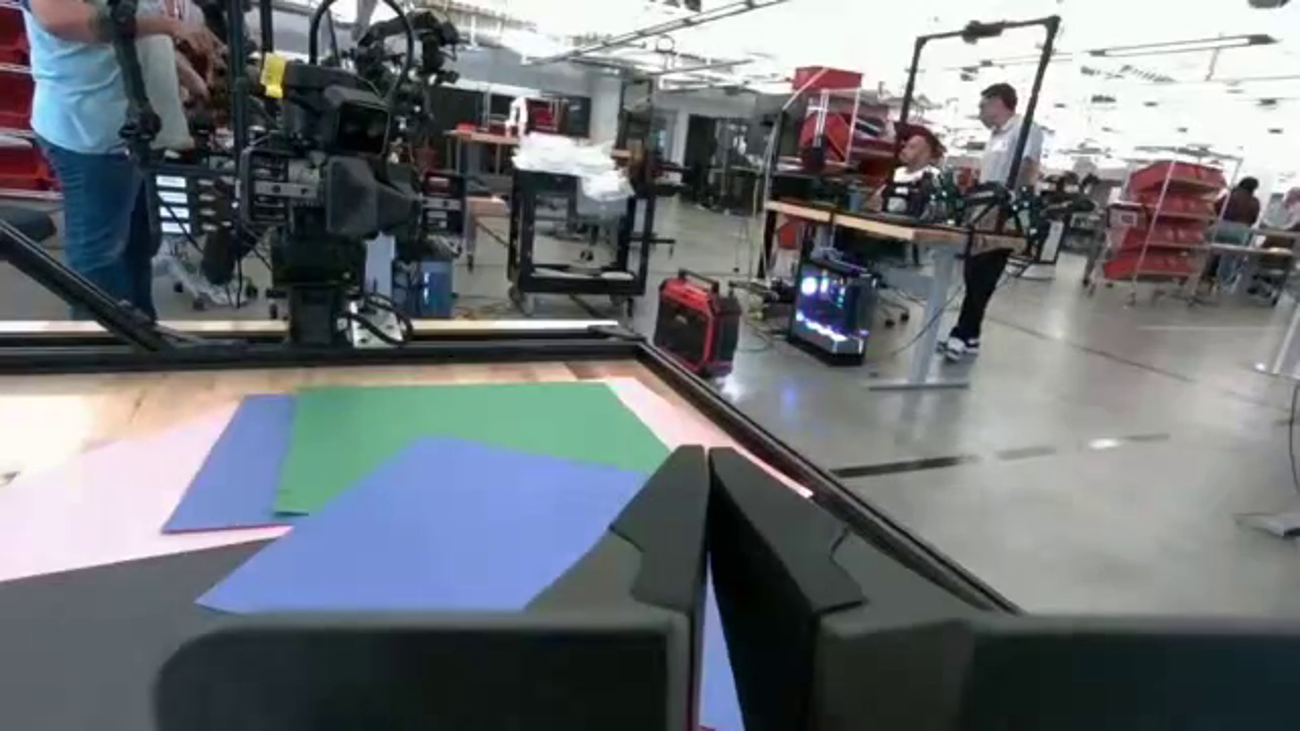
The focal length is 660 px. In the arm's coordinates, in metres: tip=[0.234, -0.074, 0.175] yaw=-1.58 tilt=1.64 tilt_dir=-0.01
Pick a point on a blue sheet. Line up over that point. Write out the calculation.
Blue sheet: at (228, 500)
Where the gripper would land: below the image
Gap right in the image ≈ -0.273 m
Gap up in the image ≈ 0.298 m
Image right, in the arm's axes = (cos(yaw), sin(yaw)) = (cos(-1.58), sin(-1.58)) = (-0.009, -1.000)
Image up, in the arm's axes = (-sin(yaw), cos(yaw)) = (1.000, -0.009)
Move = gap right × image right + gap up × image up = -0.273 × (-0.009, -1.000) + 0.298 × (1.000, -0.009) = (0.300, 0.270) m
Goal = tip + move = (0.234, -0.074) + (0.300, 0.270) = (0.534, 0.196) m
Length of the move = √(0.300² + 0.270²) = 0.404 m
Lined up to begin with (within 0.02 m)? 0.404 ≥ 0.02, so no
